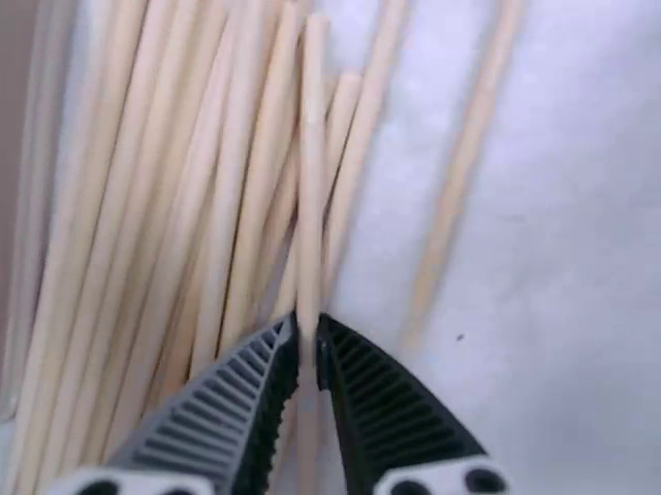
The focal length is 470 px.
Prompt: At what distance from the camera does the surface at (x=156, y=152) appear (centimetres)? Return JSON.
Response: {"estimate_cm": 12.1}

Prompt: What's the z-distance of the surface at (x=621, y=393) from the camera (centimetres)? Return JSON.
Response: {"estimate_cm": 12.5}

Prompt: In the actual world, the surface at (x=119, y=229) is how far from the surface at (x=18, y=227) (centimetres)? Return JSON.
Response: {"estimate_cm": 2.6}

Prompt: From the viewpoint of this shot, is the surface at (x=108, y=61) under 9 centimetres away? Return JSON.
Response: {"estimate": false}

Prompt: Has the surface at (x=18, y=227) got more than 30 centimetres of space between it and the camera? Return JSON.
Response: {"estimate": false}

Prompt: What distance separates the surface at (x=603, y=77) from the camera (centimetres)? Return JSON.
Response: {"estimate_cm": 11.0}

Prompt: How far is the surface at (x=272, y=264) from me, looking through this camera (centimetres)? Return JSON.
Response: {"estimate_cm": 13.0}

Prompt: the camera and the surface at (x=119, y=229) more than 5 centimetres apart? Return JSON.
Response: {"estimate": true}

